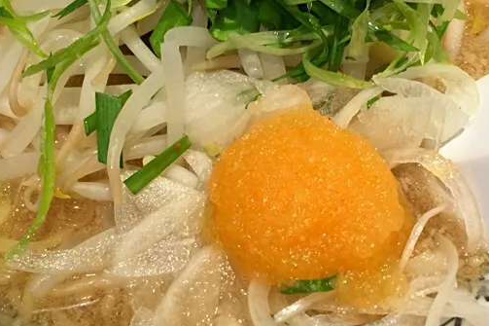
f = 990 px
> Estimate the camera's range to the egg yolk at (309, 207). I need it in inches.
7.9
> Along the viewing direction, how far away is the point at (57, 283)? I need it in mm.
230
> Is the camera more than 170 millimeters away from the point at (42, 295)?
yes
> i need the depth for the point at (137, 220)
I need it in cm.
22.8
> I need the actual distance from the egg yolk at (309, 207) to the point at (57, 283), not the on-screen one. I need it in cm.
6.6
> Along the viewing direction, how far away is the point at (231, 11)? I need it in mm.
230
